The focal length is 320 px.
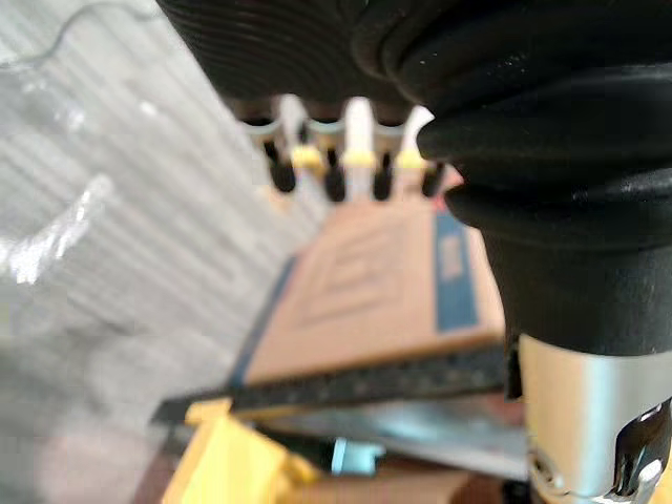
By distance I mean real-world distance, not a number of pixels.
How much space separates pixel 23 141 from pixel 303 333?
586 millimetres

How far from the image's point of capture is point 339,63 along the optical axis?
76 millimetres

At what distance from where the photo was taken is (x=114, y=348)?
0.56m

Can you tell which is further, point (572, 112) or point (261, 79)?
point (261, 79)

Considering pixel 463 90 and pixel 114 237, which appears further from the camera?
pixel 114 237

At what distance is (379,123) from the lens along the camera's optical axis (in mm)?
107

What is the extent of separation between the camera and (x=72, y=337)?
0.51 m

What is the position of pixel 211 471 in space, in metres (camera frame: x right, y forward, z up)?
(-0.181, 0.429, -0.286)

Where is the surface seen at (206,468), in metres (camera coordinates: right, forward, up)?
(-0.187, 0.426, -0.280)

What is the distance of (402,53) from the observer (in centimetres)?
6.2

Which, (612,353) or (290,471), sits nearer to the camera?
(612,353)

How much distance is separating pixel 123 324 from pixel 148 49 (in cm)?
67.8

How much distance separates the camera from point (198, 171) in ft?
2.69

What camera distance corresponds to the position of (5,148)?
1.662ft

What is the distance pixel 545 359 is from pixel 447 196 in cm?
4.1

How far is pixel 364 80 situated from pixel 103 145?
2.522 ft

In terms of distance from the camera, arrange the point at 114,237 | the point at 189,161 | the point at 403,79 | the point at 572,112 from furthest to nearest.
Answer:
the point at 189,161
the point at 114,237
the point at 403,79
the point at 572,112

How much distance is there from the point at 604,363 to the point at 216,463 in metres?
0.51

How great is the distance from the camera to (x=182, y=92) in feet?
2.76

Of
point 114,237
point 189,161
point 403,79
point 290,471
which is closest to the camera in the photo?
point 403,79

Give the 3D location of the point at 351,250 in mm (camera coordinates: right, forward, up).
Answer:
(15, 784, 26)

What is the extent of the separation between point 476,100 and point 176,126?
3.014 feet

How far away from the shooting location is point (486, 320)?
1.460 ft
